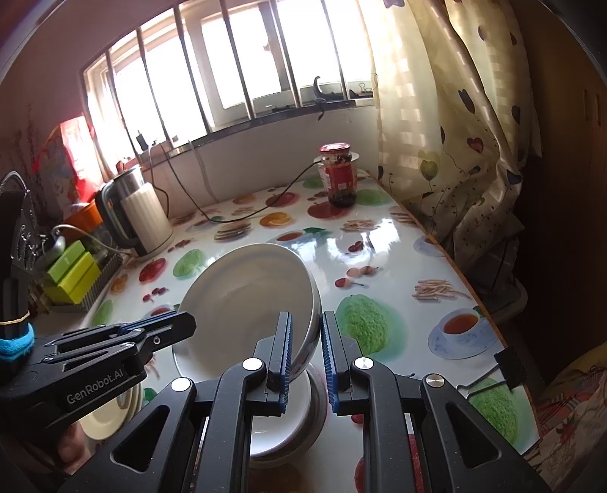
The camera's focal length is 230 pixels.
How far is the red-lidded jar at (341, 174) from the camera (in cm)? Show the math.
Real size ≈ 7.6 cm
Edges: (322, 179), (356, 171)
Apparent size = sqrt((356 - 322)^2 + (179 - 171)^2) = 35 px
Depth = focal length * real size / apparent size = 230 * 7.6 / 35 = 49.9 cm
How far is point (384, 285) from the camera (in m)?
0.311
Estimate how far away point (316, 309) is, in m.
0.117
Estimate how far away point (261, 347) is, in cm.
9.0
